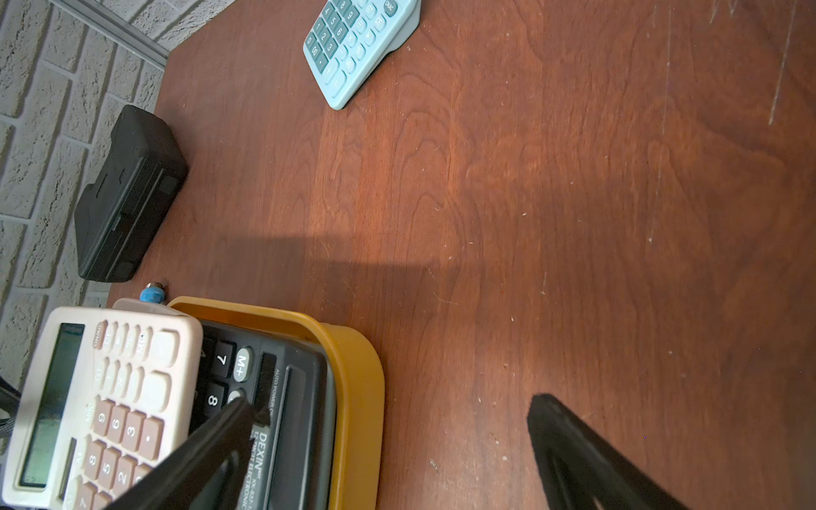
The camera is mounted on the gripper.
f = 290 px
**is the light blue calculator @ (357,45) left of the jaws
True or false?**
true

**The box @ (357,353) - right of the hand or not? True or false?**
false

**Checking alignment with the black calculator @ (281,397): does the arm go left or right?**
left

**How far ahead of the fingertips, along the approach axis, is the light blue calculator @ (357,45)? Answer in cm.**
~25.3 cm

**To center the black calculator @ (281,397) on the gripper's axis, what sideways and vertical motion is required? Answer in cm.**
5.9 cm left / 4.2 cm down

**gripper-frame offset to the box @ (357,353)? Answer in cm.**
2.4 cm left / 4.8 cm down / 7.2 cm forward

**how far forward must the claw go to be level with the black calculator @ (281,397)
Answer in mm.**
~38 mm

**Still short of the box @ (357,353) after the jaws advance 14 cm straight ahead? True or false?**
false

